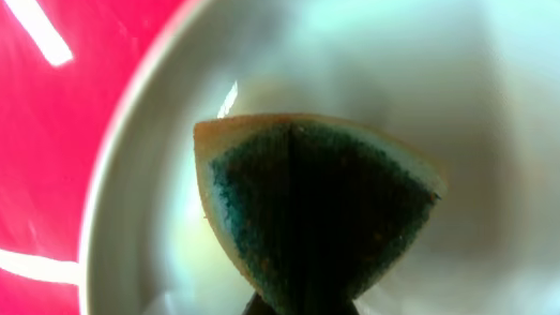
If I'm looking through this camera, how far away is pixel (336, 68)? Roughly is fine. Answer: 3 inches from the camera.
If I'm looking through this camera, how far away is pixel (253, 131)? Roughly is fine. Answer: 3 inches from the camera.
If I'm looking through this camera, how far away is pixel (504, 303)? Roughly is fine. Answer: 5 inches from the camera.
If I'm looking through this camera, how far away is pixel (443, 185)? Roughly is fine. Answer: 4 inches from the camera.
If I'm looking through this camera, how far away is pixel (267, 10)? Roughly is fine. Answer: 3 inches from the camera.
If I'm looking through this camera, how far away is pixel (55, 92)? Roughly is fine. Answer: 3 inches from the camera.
